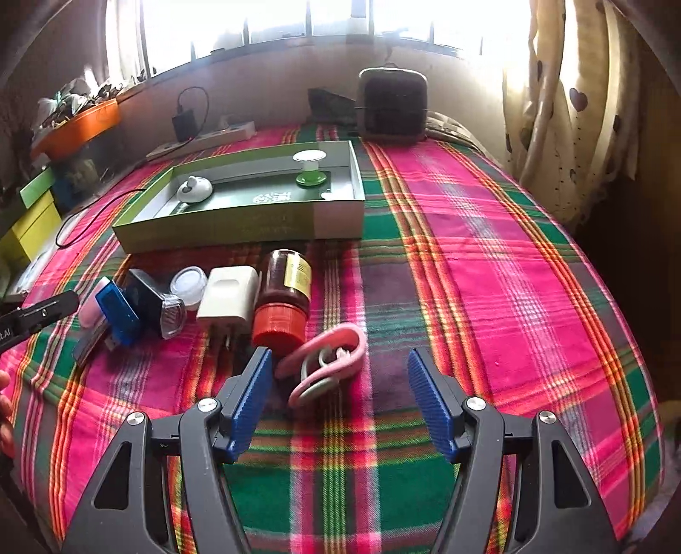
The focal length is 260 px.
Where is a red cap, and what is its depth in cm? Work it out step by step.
Pixel: (279, 326)
Endpoints: (253, 328), (305, 331)
Apparent size = sqrt((305 - 253)**2 + (331 - 328)**2) = 52 px
True size ~ 2.6 cm
Distance from the camera = focal length * true size / apparent size = 260 * 2.6 / 52 = 13.0 cm
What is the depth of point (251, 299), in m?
0.149
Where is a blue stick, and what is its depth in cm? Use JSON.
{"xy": [117, 313], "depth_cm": 13.7}
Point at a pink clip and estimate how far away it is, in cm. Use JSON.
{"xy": [327, 362], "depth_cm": 12.5}
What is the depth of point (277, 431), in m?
0.111
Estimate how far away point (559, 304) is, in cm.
15.4
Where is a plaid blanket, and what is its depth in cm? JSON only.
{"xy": [489, 256], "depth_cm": 19.1}
